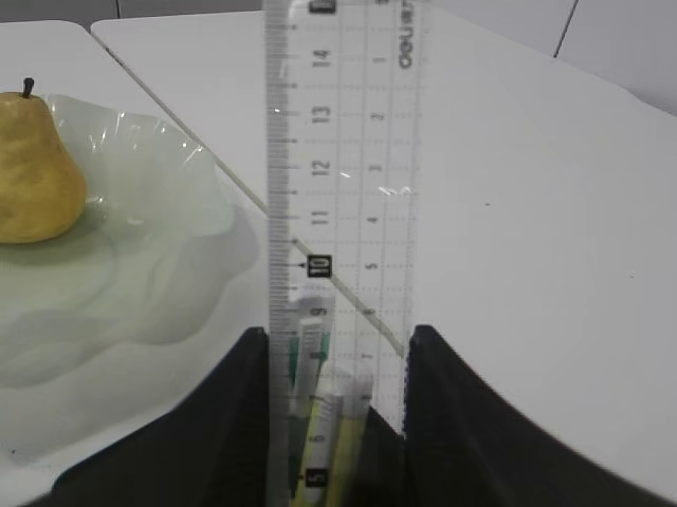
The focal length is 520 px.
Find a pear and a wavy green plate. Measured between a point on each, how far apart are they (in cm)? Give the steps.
Pear: pixel (37, 170), depth ≈ 29.0 cm
Wavy green plate: pixel (160, 211), depth ≈ 34.0 cm
Difference across the image ≈ 5.4 cm
Depth difference = 34.0 - 29.0 = 5.0 cm
Distance = sqrt(difference across the image^2 + depth difference^2) = sqrt(5.4^2 + 5.0^2) = 7.4 cm
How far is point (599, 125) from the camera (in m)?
0.614
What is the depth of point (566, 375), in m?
0.301
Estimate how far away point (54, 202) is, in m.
0.298
